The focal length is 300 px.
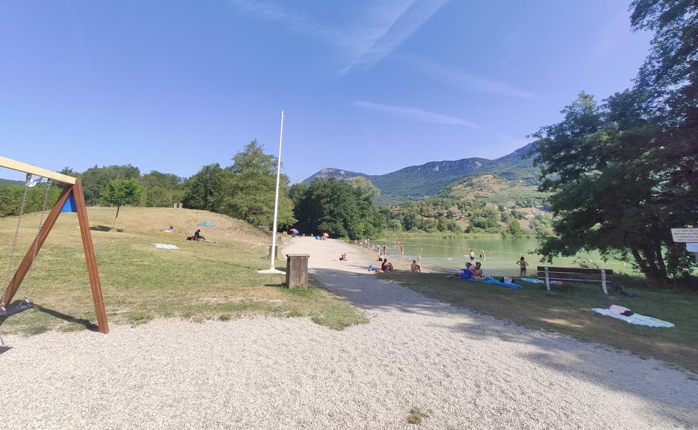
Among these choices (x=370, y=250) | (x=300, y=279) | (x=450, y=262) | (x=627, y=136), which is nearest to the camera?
(x=300, y=279)

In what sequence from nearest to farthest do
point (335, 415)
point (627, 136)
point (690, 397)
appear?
1. point (335, 415)
2. point (690, 397)
3. point (627, 136)

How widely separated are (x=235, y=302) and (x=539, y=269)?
9.83 metres

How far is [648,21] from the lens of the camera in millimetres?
12047

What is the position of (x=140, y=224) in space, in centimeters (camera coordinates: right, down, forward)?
(-1921, 91, 2750)

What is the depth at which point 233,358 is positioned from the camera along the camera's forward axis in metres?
4.14

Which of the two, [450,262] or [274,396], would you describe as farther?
[450,262]

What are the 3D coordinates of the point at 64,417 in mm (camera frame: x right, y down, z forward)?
(-2596, 1846, 2727)

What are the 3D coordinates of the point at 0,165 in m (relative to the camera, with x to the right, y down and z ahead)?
(-4.76, -0.68, 4.07)

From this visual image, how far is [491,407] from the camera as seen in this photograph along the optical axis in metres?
3.13

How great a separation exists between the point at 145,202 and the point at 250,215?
37.5 metres

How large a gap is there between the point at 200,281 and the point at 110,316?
3.44 m

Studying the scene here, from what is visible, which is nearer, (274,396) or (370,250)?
(274,396)

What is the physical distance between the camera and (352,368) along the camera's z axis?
393 centimetres

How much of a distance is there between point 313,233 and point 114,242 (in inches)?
1960

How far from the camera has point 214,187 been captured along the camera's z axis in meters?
58.0

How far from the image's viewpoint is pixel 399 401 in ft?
10.5

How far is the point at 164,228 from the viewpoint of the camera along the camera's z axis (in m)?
27.4

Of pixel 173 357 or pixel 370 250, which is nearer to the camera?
pixel 173 357

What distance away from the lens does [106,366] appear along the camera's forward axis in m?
3.78

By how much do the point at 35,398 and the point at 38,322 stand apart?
3.09m

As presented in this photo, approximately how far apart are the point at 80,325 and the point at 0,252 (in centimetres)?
901

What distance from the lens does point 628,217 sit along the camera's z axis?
10859 millimetres
